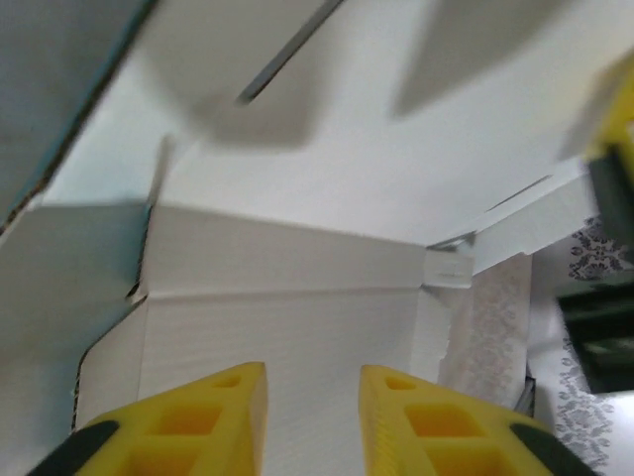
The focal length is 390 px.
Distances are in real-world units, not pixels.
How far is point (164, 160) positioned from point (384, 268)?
144mm

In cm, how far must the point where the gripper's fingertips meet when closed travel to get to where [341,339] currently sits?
10.5

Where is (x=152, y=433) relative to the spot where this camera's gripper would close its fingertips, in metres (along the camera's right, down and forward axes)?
(-0.027, -0.003, -0.031)

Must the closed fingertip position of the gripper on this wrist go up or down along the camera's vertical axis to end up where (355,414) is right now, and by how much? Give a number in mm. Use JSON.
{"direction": "down", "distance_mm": 60}

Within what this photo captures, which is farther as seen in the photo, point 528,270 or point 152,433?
point 528,270

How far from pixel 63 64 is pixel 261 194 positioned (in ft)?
0.225

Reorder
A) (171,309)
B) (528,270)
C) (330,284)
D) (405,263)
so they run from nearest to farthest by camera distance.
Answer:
(171,309), (330,284), (405,263), (528,270)

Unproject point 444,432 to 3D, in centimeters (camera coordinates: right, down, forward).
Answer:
(2.5, 3.6, 7.2)

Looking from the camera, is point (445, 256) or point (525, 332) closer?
point (445, 256)

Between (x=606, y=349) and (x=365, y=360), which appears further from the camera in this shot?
(x=365, y=360)

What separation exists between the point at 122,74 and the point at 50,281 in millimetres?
57

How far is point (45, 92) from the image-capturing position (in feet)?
0.304

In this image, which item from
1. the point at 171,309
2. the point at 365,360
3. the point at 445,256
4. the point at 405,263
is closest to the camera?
the point at 171,309

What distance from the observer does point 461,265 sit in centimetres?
30.4

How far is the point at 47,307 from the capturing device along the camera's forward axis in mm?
97

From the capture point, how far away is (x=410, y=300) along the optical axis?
0.831 ft

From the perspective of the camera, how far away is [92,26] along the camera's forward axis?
9.9 centimetres

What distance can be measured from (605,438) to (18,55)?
2.582 feet

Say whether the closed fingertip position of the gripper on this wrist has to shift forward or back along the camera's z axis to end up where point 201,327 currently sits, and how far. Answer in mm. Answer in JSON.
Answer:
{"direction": "forward", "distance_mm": 39}

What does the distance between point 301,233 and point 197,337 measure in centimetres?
6.1

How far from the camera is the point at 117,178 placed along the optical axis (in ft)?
0.350

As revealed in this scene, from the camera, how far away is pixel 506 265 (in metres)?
0.434

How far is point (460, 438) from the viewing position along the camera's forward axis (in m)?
0.060

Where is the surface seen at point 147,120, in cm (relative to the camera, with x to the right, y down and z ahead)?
(-4.6, -3.4, 11.0)

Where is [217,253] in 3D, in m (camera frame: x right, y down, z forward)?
(-0.032, 0.004, 0.135)

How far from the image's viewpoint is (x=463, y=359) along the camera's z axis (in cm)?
34.7

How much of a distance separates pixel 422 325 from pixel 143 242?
0.211m
